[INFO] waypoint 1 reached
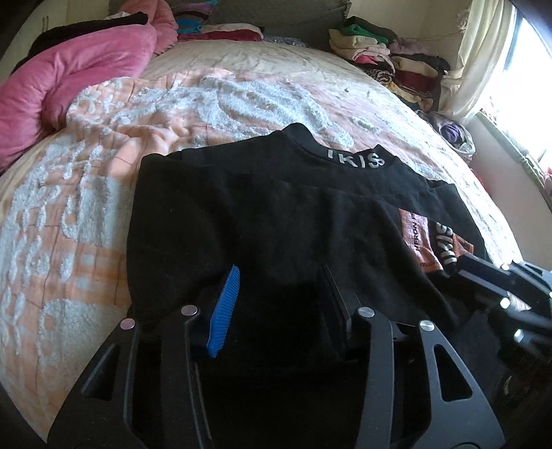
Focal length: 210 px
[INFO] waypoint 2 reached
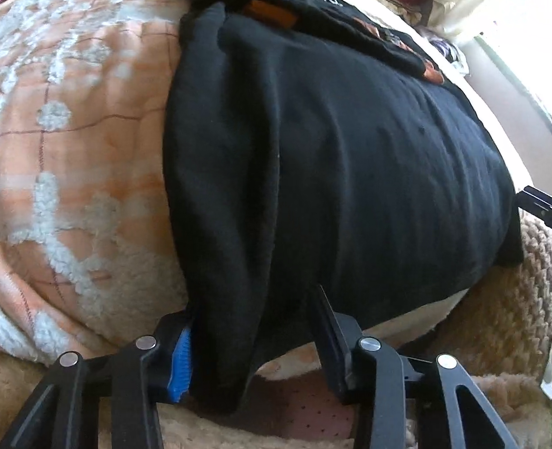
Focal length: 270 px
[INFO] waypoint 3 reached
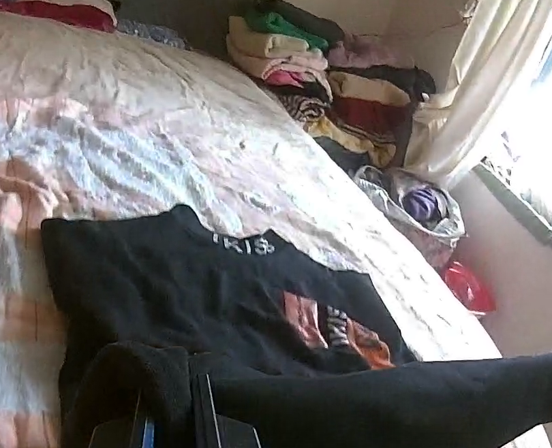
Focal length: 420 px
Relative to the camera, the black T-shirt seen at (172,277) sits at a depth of 34.5 cm.
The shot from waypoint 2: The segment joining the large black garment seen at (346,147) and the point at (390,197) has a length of 4.1 cm.
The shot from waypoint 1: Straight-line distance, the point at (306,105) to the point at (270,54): 73.2 cm.
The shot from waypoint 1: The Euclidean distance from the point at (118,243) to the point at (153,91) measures 33.0 cm.
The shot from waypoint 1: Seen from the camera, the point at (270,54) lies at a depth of 77.2 cm.
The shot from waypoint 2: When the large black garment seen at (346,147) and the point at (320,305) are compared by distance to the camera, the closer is the point at (320,305).
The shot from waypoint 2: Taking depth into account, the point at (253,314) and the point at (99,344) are 7.6 cm apart.
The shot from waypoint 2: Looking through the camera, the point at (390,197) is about 14.8 cm away.
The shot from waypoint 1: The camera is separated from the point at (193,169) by 15.0 cm.
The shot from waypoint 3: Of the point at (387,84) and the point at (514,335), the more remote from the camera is the point at (387,84).
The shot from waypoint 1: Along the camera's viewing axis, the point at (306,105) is 32.9 cm out.
